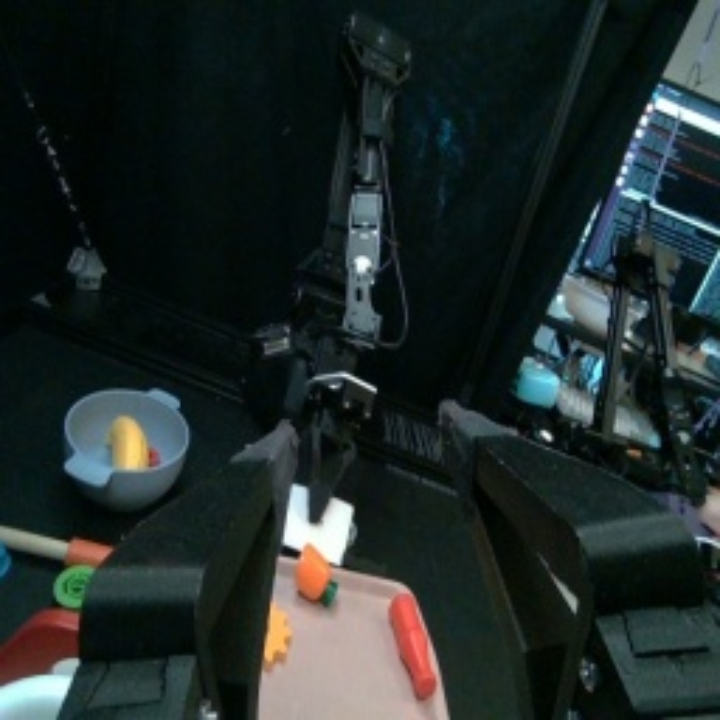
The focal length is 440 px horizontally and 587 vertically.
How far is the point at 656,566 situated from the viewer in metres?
0.072

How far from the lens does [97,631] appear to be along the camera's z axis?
0.068m

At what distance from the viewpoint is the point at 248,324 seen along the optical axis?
87.3 cm

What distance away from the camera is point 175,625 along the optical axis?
69mm

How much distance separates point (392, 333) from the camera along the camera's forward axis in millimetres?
872
